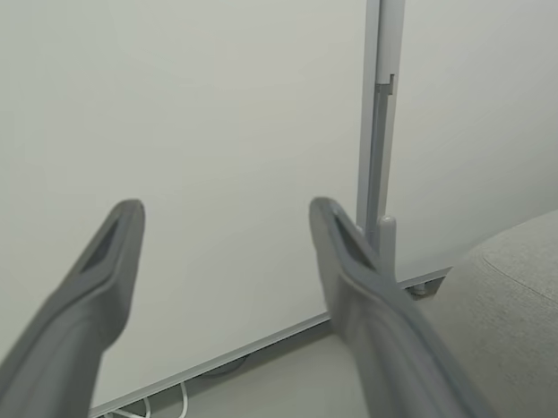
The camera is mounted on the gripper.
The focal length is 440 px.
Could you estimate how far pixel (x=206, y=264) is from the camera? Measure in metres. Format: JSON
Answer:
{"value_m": 0.669}
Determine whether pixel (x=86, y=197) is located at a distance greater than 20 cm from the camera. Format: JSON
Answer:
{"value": true}
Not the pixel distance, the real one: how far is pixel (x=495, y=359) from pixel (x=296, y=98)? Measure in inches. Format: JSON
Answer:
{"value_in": 16.3}
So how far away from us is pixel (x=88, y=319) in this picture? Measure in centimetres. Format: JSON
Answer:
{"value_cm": 7.5}
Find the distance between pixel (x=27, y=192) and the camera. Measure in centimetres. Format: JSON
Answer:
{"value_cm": 49.8}
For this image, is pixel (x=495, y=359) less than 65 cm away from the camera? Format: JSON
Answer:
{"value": true}
